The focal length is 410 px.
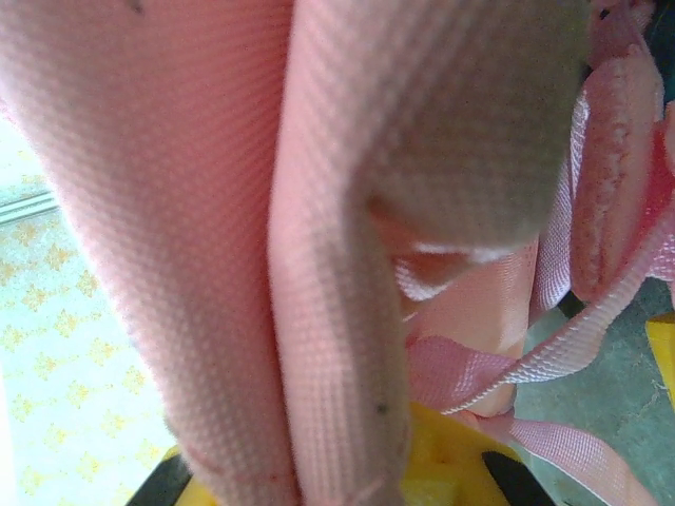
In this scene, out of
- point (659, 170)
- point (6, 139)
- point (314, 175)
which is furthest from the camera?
point (6, 139)

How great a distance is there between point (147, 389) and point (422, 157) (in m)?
0.901

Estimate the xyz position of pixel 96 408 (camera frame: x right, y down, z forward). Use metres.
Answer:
(-0.487, 0.315, 0.810)

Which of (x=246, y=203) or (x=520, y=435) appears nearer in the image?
(x=246, y=203)

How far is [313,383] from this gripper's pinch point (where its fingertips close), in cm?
4.4

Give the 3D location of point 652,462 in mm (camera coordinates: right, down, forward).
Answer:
(190, 130, 251)

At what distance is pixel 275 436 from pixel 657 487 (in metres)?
0.309

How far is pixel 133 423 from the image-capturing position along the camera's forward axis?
799 mm

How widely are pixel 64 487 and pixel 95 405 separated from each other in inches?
6.42

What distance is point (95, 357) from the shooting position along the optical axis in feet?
2.698

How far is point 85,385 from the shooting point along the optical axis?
81.7 cm

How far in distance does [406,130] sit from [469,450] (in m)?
0.050

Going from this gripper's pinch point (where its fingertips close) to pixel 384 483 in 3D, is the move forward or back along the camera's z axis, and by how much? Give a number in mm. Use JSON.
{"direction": "back", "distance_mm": 38}

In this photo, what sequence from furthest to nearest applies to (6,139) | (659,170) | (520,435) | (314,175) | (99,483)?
(99,483) > (6,139) > (520,435) > (659,170) > (314,175)

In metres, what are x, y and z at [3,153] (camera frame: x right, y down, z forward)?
(-0.562, -0.160, 0.679)

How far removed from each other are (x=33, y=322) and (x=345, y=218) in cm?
103.3

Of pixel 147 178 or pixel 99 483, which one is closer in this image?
pixel 147 178

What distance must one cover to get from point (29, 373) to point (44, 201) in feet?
1.159

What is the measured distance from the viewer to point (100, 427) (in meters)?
0.804

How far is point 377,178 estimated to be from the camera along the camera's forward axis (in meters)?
0.046

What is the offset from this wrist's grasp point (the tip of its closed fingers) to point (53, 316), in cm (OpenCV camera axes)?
(-59.5, 10.3, 74.8)

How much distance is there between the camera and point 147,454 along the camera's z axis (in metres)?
0.789

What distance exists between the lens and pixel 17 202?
0.846m

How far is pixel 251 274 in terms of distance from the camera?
0.181ft

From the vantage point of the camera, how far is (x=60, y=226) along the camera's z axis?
33.98 inches

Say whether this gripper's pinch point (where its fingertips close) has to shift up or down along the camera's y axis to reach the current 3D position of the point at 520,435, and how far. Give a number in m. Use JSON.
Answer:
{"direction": "down", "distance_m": 0.058}

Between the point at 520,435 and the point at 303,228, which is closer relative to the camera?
the point at 303,228
